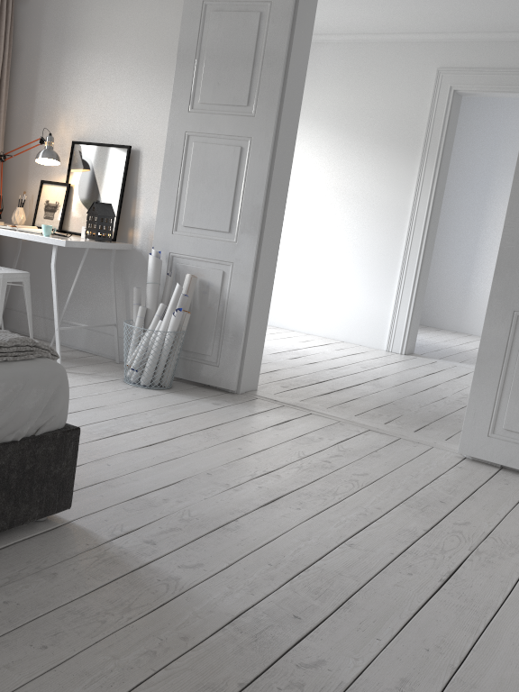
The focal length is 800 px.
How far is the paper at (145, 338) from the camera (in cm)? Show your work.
Endpoints: (164, 306), (128, 368)
Physical size ≈ 42.8 cm
Size in the image = √((164 - 128)² + (368 - 306)²) = 72 px
Distance from the camera = focal length × physical size / size in the image = 800 × 42.8 / 72 = 475.6 cm
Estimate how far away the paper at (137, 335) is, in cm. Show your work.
Endpoints: (141, 305), (128, 366)
Physical size ≈ 36.9 cm
Size in the image = √((141 - 128)² + (366 - 305)²) = 62 px
Distance from the camera = focal length × physical size / size in the image = 800 × 36.9 / 62 = 476.1 cm
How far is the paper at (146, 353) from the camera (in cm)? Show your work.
Endpoints: (161, 316), (130, 383)
Physical size ≈ 43.2 cm
Size in the image = √((161 - 130)² + (383 - 316)²) = 74 px
Distance from the camera = focal length × physical size / size in the image = 800 × 43.2 / 74 = 467.0 cm
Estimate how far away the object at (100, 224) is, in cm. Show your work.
Endpoints: (100, 201), (100, 241)
Physical size ≈ 24.8 cm
Size in the image = 241 - 201 = 40 px
Distance from the camera = focal length × physical size / size in the image = 800 × 24.8 / 40 = 496.0 cm
